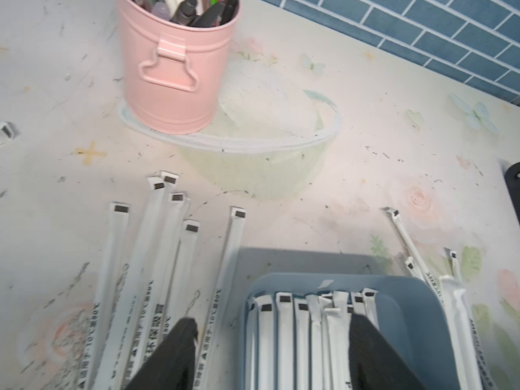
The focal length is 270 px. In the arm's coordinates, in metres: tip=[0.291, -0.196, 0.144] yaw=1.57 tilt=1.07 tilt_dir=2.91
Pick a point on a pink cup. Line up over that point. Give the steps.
Pink cup: pixel (174, 57)
Spot straight below the gripper: (201, 333)
Gap right in the image ≈ -0.057 m
Gap up in the image ≈ 0.159 m
Image right, in the arm's axes = (cos(yaw), sin(yaw)) = (cos(1.57), sin(1.57)) = (0.001, 1.000)
Image up, in the arm's axes = (-sin(yaw), cos(yaw)) = (-1.000, 0.001)
Move = gap right × image right + gap up × image up = -0.057 × (0.001, 1.000) + 0.159 × (-1.000, 0.001) = (-0.159, -0.057) m
Target = tip + move = (0.291, -0.196) + (-0.159, -0.057) = (0.132, -0.253) m
Distance to move = √((-0.159)² + (-0.057)²) = 0.169 m
Lined up to begin with (within 0.02 m)? 0.169 ≥ 0.02, so no
